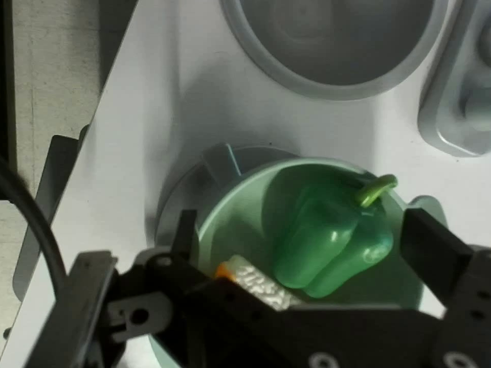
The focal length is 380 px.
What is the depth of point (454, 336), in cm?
7.5
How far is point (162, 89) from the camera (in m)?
0.23
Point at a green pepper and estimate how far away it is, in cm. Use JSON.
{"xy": [334, 243], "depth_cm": 16.2}
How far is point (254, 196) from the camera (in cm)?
18.3
